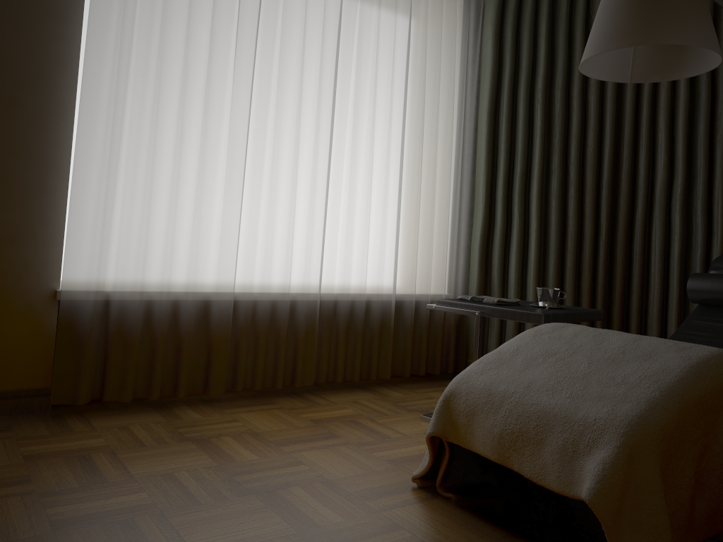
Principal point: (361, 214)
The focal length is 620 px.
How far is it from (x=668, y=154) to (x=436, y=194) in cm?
129

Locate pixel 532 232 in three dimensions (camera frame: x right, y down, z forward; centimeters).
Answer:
(95, 10, 348)

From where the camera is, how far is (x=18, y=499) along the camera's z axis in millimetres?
1653

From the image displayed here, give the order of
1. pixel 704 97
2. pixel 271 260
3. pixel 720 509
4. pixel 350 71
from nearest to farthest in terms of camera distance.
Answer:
1. pixel 720 509
2. pixel 271 260
3. pixel 350 71
4. pixel 704 97

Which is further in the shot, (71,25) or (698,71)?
(71,25)

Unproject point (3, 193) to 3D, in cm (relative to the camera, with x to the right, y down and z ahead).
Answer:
(-136, -8, 236)

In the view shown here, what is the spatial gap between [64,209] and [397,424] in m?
1.60

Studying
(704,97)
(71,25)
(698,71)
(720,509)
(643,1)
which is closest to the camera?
(720,509)

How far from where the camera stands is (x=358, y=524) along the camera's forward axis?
1.63 meters

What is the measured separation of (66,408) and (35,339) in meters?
0.32

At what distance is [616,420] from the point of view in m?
1.43

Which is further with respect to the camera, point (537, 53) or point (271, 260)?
point (537, 53)

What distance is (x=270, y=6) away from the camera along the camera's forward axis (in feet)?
9.52

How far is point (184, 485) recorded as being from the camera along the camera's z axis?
1810mm

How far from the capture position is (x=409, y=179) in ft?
11.2

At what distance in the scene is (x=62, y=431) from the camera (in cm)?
222

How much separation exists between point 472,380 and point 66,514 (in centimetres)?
113

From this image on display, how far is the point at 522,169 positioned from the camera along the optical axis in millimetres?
3513

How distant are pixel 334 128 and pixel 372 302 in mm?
919

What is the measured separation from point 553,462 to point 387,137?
208cm

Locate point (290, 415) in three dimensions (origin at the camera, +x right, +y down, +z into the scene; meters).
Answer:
(-0.30, 0.84, 2.61)

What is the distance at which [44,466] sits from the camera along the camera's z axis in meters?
1.89

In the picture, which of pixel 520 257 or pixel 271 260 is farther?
pixel 520 257
